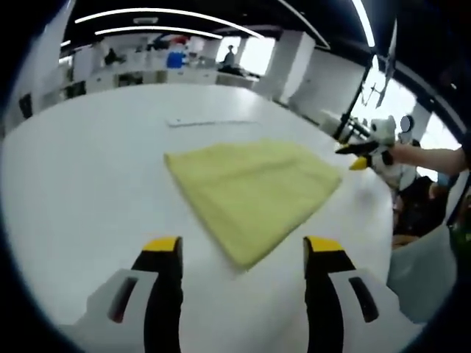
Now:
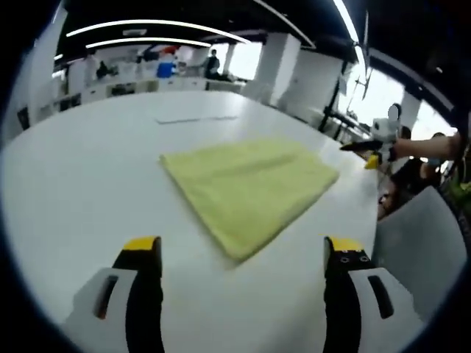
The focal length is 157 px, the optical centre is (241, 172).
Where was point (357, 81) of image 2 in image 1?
[372, 89]
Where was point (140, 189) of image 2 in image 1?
[149, 229]
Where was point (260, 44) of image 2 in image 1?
[273, 40]
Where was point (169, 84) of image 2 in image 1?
[179, 75]
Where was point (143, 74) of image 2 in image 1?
[152, 63]
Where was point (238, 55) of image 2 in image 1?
[250, 49]
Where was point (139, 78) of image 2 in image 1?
[148, 67]
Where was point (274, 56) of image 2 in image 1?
[288, 54]
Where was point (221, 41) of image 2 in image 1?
[233, 34]
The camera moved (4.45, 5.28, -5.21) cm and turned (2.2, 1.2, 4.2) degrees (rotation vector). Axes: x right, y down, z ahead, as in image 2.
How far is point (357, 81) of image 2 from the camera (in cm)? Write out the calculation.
Match in image 1: (372, 89)
Lens distortion: too large to triangulate
Depth ≈ 126.4 cm
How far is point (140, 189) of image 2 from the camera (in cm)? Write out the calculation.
Match in image 1: (149, 229)
Lens distortion: too large to triangulate
Depth ≈ 19.3 cm
